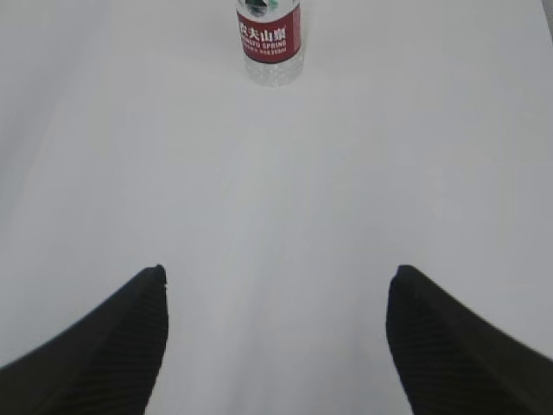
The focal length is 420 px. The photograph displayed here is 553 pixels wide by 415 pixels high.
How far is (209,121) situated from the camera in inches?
17.36

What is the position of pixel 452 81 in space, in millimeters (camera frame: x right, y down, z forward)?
(183, -116, 450)

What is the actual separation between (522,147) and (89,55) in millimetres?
478

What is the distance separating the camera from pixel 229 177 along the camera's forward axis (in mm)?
402

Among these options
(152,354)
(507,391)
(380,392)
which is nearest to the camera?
(507,391)

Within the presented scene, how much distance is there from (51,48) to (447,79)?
0.46m

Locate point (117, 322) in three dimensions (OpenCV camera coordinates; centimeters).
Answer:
(-3.2, 2.6, 8.6)

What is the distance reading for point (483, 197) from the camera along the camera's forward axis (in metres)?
0.38

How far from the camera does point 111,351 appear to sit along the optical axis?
0.272 ft

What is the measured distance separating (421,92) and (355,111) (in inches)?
2.86

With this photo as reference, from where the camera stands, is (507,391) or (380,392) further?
(380,392)

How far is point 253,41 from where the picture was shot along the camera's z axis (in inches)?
16.37

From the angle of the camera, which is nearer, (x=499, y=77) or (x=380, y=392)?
(x=380, y=392)

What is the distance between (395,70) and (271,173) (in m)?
0.19

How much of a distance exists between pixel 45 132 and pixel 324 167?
0.29 metres

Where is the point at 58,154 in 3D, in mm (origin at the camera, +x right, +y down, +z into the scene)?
(-221, -37, 429)

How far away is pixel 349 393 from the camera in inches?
11.84

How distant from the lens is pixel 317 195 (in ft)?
1.26

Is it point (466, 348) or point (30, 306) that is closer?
point (466, 348)

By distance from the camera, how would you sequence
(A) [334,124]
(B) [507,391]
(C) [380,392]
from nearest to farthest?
(B) [507,391]
(C) [380,392]
(A) [334,124]

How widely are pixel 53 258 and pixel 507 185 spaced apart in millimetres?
404

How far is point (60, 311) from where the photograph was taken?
34.4 cm

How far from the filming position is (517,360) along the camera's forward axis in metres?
0.07
